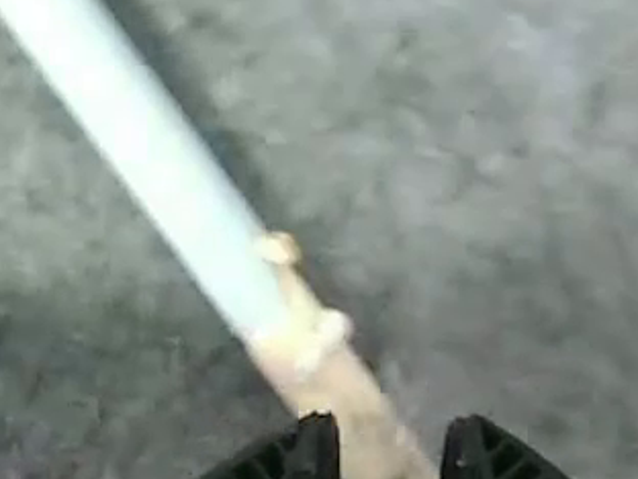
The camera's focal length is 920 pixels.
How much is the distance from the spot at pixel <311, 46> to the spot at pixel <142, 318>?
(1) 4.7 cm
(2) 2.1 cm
(1) 4.7 cm
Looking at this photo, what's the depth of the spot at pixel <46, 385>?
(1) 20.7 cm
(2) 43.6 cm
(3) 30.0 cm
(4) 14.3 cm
(4) 14.3 cm
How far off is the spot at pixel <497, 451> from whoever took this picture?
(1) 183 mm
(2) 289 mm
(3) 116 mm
(3) 116 mm
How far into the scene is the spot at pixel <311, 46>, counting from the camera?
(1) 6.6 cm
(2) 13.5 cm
(2) 13.5 cm
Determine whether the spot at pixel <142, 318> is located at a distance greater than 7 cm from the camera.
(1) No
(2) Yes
(2) Yes
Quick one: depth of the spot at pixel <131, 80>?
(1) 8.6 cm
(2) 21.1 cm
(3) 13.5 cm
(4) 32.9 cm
(3) 13.5 cm
